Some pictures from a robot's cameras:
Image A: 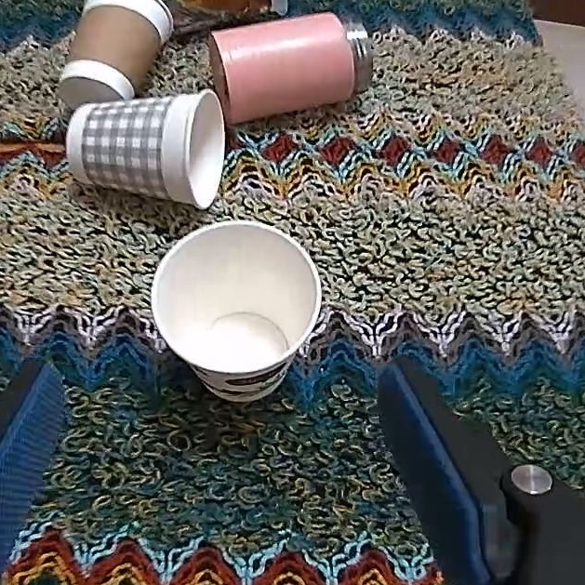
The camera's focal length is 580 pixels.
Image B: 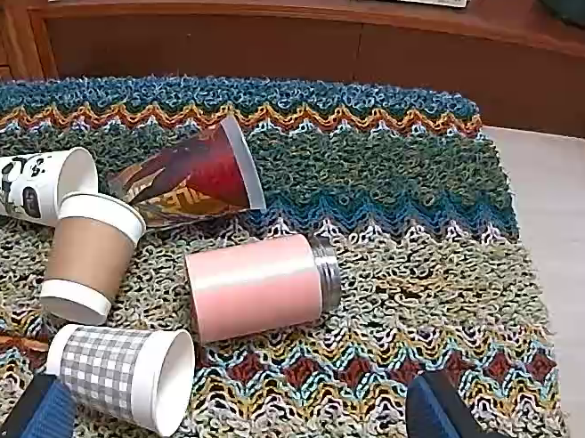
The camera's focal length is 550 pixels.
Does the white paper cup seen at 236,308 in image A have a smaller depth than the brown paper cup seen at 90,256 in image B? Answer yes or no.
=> yes
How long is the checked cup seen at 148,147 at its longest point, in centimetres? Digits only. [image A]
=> 10.4
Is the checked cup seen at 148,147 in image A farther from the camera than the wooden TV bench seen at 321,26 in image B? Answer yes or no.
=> no
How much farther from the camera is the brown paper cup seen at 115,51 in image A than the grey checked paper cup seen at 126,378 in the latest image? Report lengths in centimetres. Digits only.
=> 5.3
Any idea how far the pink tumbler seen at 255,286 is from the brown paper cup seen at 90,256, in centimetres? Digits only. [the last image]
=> 12.0
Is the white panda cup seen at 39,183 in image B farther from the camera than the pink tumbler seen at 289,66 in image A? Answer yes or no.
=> yes
